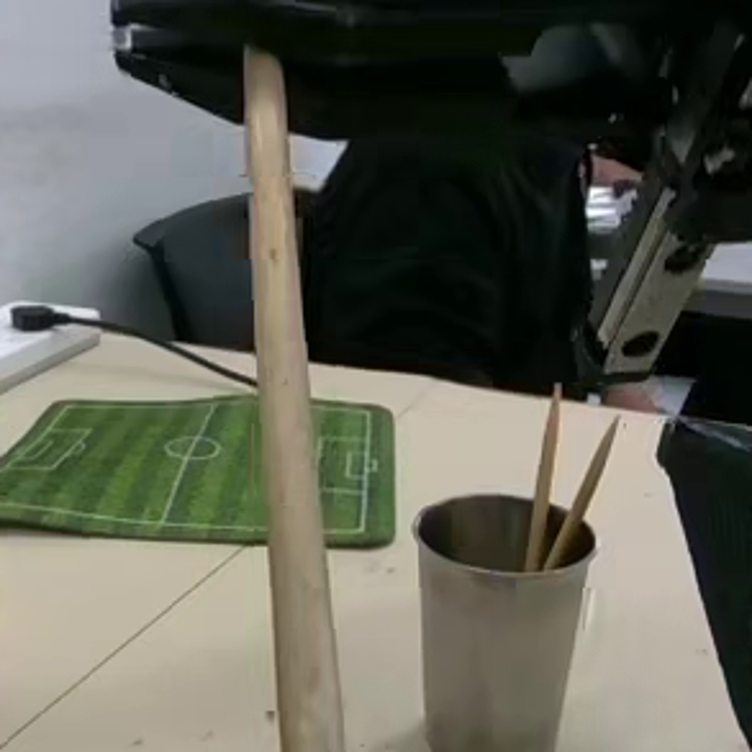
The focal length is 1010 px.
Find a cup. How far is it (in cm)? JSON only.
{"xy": [506, 632], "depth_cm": 33.0}
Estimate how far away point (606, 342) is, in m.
0.154
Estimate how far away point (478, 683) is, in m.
0.339
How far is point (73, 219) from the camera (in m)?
0.903
